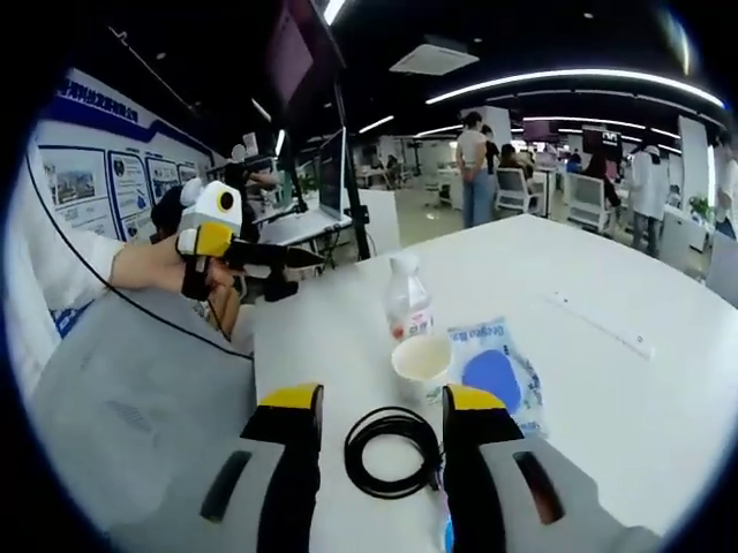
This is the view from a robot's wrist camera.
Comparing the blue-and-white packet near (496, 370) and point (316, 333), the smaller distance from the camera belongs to the blue-and-white packet near (496, 370).
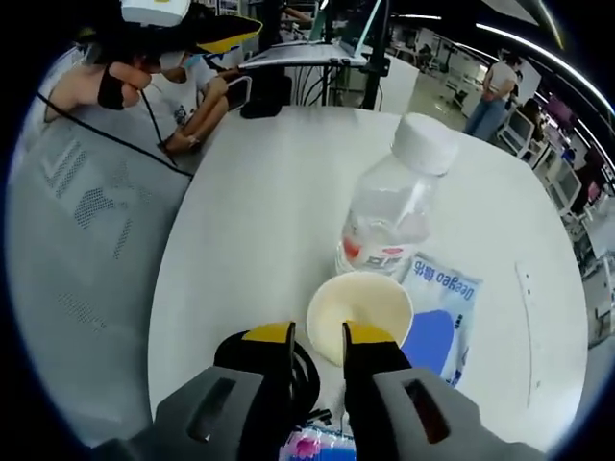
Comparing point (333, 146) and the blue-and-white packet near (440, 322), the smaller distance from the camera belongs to the blue-and-white packet near (440, 322).
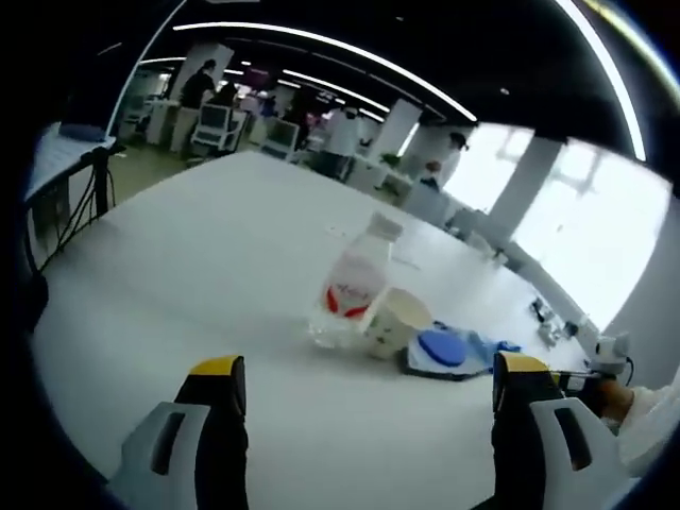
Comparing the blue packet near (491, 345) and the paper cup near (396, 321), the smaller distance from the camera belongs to the paper cup.
